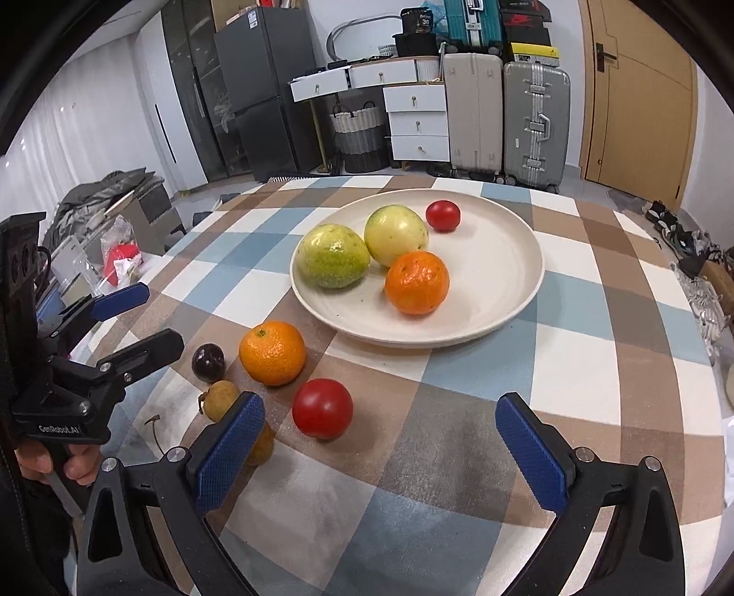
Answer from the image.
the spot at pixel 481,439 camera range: 0.13 m.
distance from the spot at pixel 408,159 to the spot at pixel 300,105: 0.88 m.
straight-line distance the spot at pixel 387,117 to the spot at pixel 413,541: 1.82 m.
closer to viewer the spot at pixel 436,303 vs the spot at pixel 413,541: The spot at pixel 413,541.
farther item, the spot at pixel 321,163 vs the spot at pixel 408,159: The spot at pixel 321,163.
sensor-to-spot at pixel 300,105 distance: 1.46 m.
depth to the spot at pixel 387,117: 1.38 m.
